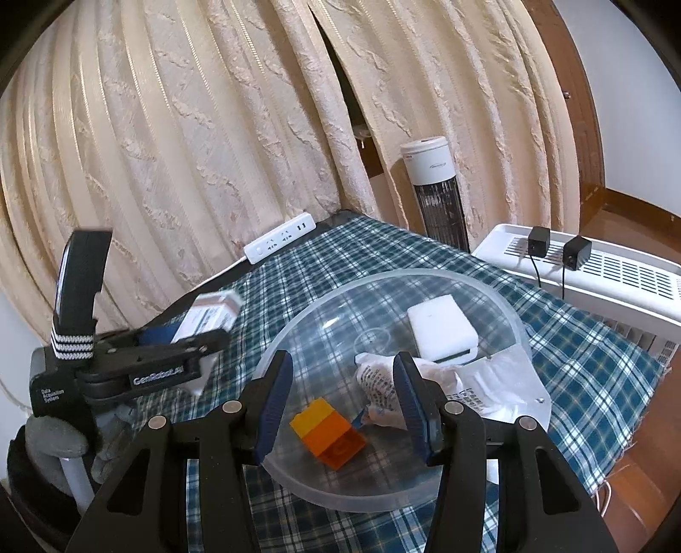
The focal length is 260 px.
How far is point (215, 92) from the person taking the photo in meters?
0.43

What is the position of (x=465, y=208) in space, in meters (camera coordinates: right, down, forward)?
(0.336, -0.216, 0.632)

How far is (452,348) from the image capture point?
6.92 inches

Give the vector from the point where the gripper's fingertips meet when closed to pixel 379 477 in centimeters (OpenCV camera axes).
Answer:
(2.4, 8.9, 0.9)

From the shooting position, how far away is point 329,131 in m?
0.51

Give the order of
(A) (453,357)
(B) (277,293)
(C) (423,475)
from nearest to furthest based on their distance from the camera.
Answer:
(C) (423,475), (A) (453,357), (B) (277,293)

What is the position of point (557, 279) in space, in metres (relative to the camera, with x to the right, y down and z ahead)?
(0.385, -0.016, 0.349)

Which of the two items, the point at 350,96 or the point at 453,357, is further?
the point at 350,96

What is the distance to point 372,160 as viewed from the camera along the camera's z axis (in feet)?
2.01

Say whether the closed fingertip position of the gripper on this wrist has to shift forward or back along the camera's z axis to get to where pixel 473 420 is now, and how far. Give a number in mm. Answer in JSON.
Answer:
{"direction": "back", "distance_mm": 63}

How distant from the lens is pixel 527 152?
65.8cm

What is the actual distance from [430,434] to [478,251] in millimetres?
548

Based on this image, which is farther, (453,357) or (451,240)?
(451,240)

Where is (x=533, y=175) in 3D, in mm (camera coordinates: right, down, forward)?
(699, -412, 695)

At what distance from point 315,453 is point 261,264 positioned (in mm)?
499

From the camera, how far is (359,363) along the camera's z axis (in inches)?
6.86

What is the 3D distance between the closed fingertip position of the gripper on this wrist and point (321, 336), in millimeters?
158

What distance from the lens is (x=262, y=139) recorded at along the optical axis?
49.2 centimetres

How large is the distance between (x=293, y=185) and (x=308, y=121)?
16.9 centimetres

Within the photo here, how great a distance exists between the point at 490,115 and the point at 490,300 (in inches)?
28.28

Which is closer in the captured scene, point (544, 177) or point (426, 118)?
point (426, 118)

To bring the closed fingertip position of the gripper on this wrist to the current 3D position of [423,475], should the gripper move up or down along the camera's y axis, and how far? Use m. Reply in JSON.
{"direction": "down", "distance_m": 0.082}

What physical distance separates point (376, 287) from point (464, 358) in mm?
131

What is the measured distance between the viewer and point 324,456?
14.2 cm

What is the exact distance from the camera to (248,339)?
0.34 m

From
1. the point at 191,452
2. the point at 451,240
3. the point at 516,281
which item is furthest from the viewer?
the point at 451,240

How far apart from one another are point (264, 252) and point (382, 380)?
526 mm
